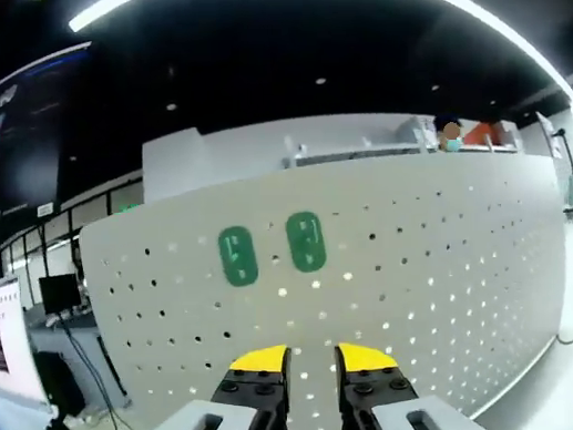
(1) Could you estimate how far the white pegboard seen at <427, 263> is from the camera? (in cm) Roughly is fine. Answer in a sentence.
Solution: Measured from the camera, the white pegboard seen at <427, 263> is 18 centimetres away.
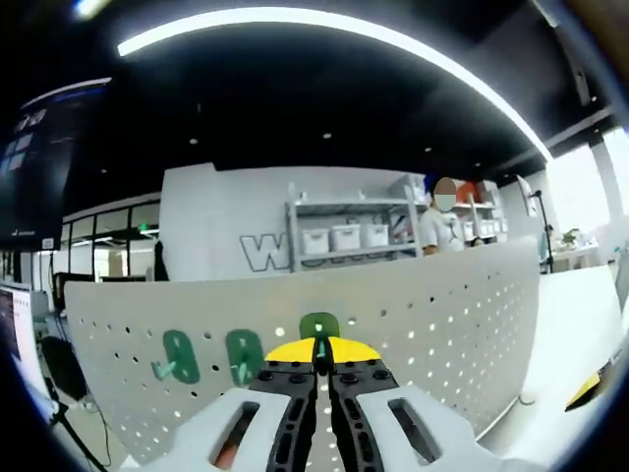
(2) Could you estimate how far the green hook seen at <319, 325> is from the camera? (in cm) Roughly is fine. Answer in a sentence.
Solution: Measured from the camera, the green hook seen at <319, 325> is 12 centimetres away.
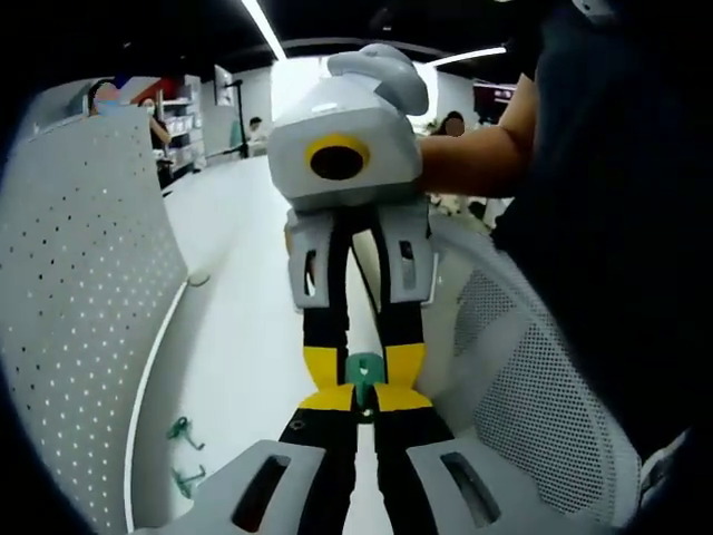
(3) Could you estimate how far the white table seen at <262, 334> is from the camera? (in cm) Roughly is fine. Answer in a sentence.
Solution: Measured from the camera, the white table seen at <262, 334> is 32 centimetres away.
